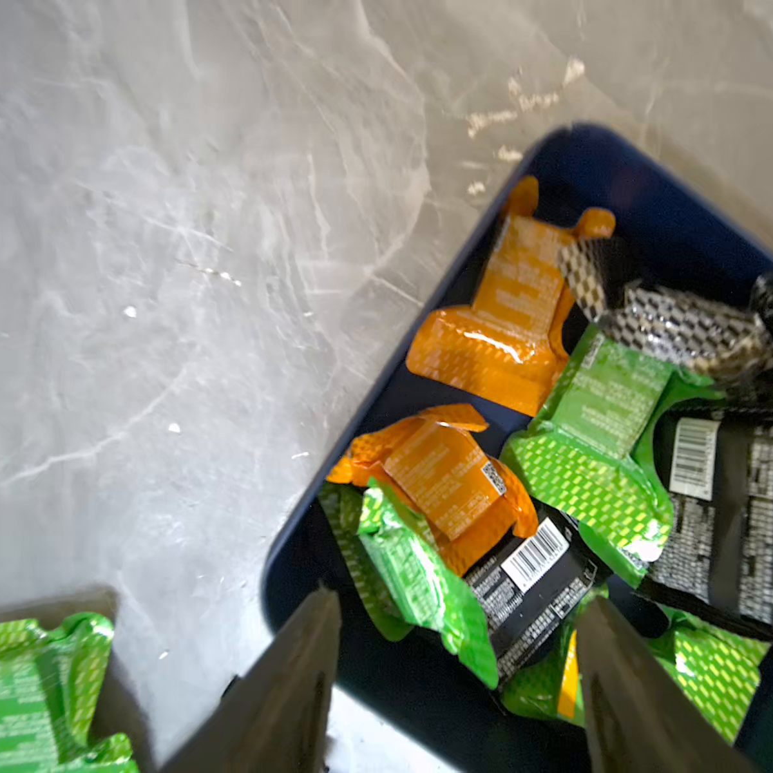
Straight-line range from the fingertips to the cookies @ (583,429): 10 centimetres.
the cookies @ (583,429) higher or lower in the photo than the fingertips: Higher.
